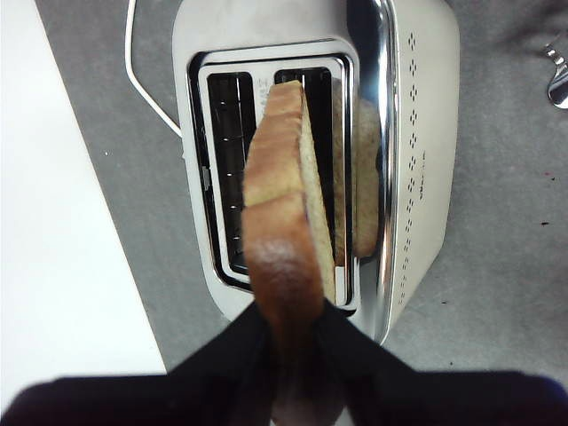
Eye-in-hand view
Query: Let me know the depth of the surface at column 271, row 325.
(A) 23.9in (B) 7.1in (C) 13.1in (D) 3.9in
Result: D
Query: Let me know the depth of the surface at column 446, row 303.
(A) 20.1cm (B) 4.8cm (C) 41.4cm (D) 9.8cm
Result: C
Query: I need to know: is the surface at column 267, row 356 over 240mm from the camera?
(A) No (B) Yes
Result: A
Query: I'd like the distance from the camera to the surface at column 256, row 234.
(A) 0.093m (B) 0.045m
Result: A
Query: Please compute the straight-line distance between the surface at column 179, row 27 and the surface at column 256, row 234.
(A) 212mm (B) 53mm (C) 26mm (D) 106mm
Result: A
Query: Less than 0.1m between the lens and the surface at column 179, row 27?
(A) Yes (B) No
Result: B
